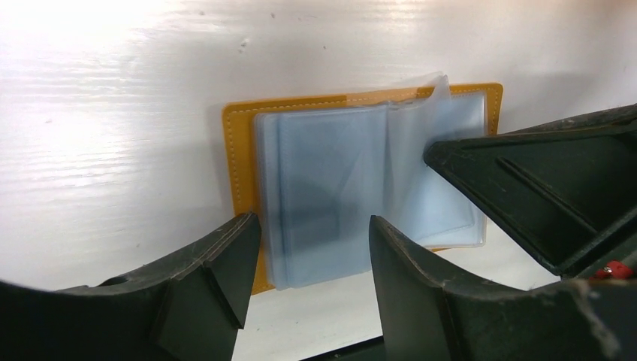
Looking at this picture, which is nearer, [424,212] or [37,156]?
[37,156]

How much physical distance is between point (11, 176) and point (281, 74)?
0.11m

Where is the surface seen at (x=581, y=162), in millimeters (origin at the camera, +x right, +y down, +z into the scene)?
(108, -9, 135)

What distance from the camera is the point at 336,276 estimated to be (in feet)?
0.59

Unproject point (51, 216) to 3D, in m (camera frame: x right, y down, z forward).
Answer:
(-0.114, 0.013, 0.135)

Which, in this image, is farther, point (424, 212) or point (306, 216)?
point (424, 212)

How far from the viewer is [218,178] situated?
15.3 centimetres

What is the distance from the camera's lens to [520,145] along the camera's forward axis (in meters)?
0.15

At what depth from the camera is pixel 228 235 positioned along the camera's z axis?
0.11m

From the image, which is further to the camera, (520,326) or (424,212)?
(424,212)

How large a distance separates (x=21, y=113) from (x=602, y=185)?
22.7 centimetres

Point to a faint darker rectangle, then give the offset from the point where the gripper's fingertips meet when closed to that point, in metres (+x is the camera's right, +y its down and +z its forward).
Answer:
[312, 221], offset (-0.001, 0.002, 0.015)

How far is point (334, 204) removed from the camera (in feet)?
0.55

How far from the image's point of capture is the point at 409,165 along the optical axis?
0.18 m

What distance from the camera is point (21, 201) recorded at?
0.13m

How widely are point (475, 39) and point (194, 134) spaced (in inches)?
5.97

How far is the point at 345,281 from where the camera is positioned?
20.5 centimetres

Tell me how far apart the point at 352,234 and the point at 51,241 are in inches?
5.43
